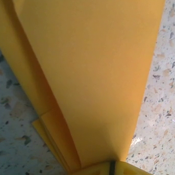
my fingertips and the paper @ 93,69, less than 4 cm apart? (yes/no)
no
